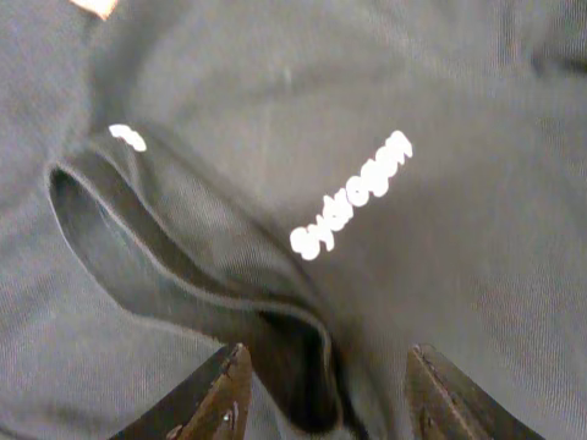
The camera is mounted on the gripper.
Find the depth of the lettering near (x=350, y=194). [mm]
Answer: 163 millimetres
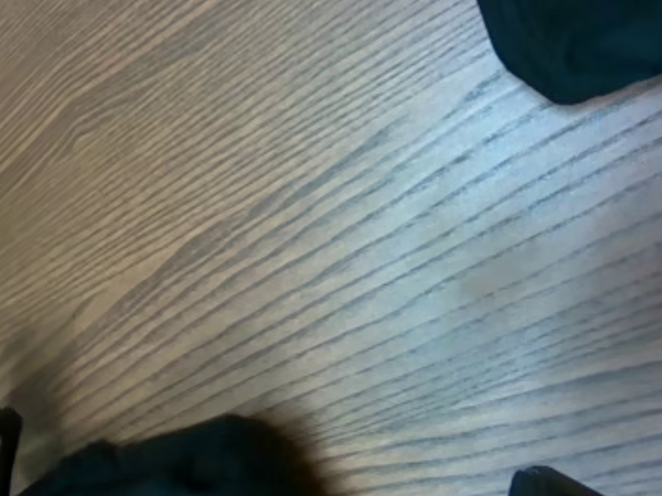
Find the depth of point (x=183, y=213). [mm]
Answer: 309 millimetres
